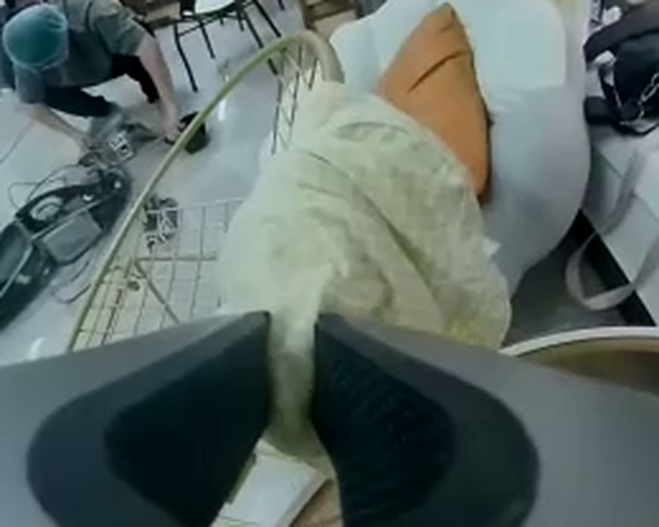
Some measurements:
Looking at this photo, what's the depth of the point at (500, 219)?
56.7 cm
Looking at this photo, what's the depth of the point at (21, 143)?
191.3 cm
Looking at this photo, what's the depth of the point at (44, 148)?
177.8 cm
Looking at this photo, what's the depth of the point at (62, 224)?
114.5 cm
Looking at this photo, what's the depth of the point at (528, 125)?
55.6 cm
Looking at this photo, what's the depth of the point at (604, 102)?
52.9 cm
